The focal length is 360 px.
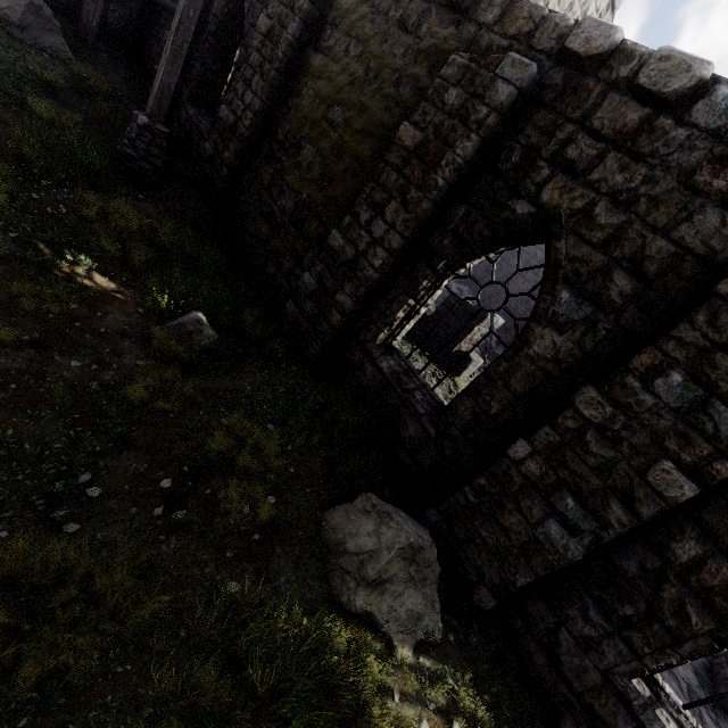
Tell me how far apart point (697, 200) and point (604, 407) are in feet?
7.73

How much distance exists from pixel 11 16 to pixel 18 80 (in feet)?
7.08

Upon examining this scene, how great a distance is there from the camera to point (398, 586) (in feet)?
13.7

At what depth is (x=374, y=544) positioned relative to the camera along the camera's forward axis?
13.9 feet

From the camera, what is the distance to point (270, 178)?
824 centimetres

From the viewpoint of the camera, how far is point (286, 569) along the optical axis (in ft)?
12.6

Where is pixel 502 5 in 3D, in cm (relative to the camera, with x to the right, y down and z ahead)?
(194, -504, 511)

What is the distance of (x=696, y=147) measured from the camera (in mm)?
3824

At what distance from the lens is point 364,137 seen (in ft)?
21.6

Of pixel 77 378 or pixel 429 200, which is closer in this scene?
pixel 77 378

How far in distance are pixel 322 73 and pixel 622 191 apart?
6.21 m

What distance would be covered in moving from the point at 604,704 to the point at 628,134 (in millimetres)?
6562

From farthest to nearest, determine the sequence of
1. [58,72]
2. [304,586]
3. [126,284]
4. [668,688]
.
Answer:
[58,72] > [126,284] > [668,688] > [304,586]

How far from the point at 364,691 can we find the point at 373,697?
0.22 metres

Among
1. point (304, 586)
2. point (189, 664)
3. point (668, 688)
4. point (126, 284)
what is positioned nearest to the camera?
point (189, 664)

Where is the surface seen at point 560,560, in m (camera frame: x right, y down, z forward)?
(2.24, 2.24, 4.16)

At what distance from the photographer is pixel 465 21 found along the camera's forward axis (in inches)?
215

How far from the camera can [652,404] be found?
3.73m

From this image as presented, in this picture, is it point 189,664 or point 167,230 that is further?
point 167,230

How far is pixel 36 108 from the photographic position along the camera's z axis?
749 cm

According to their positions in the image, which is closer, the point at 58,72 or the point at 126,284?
the point at 126,284

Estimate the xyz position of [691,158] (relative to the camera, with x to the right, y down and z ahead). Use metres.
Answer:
(3.46, -2.17, 3.85)

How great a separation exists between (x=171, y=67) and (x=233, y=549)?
8919 millimetres
